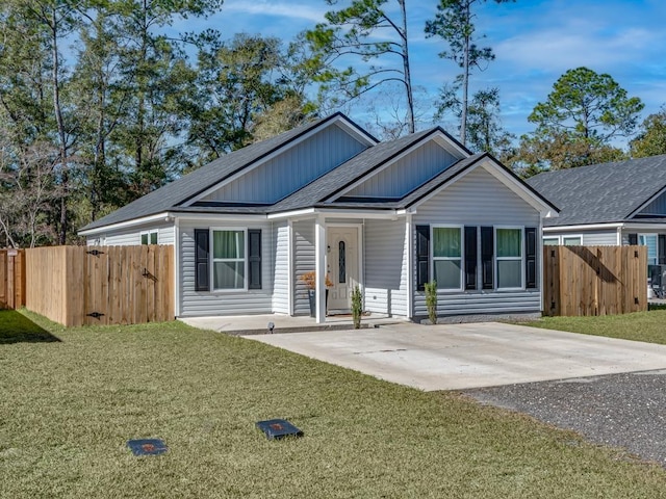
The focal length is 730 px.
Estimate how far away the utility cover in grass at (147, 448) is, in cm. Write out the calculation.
Endpoints: (128, 447), (167, 446)
Actual span ≈ 32.4 cm
Span in pixels = √((167 − 128)² + (447 − 446)²) = 39 px
Depth = focal length × actual span ÷ span in pixels = 730 × 32.4 ÷ 39 = 606.5 cm
